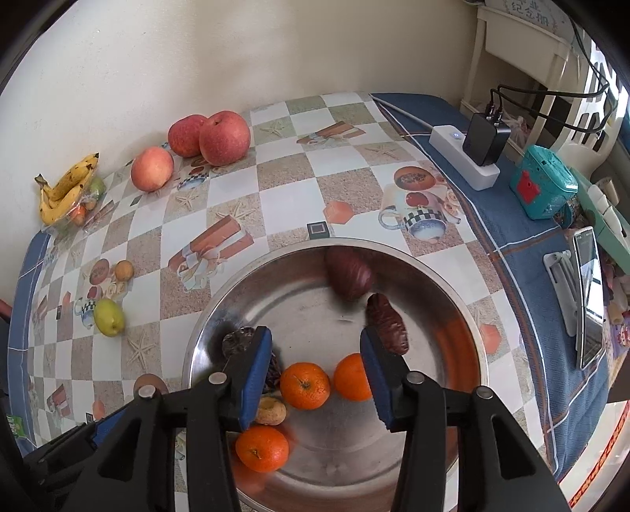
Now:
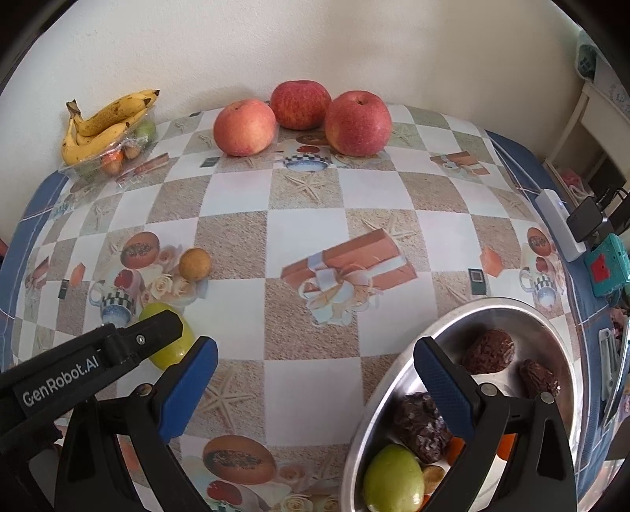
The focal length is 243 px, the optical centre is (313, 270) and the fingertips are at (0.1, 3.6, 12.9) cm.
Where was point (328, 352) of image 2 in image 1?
[192, 308]
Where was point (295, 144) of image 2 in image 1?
[189, 169]
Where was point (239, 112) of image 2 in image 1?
[141, 162]
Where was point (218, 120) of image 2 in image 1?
[132, 170]
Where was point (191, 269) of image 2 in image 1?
[119, 273]
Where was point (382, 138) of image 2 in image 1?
[237, 144]
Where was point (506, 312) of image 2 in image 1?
[328, 251]
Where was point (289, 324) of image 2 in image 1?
[172, 294]
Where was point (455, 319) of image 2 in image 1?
[258, 265]
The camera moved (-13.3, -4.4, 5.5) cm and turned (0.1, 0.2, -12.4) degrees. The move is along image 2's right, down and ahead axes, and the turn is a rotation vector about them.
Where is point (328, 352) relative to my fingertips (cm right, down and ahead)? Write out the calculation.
Same point in image 1: (192, 308)
Lens distortion: too large to triangulate
Estimated depth ≈ 15.6 cm
Right of the camera ≈ 1.0 cm
Down from the camera ≈ 5.5 cm
From the fingertips = (right, down, depth) − fingertips = (1.0, 5.5, 15.6) − (0.1, 3.6, 12.9) = (0.9, 1.9, 2.7) cm
Is that point where the fingertips would close? no
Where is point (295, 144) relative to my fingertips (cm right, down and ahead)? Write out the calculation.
Same point in image 1: (189, 169)
Lens distortion: too large to triangulate
Estimated depth ≈ 25.7 cm
Right of the camera ≈ -2.2 cm
Down from the camera ≈ -14.8 cm
From the fingertips = (right, down, depth) − fingertips = (-2.2, -14.8, 25.7) − (0.1, 3.6, 12.9) = (-2.3, -18.4, 12.8) cm
Is that point where the fingertips would close? no
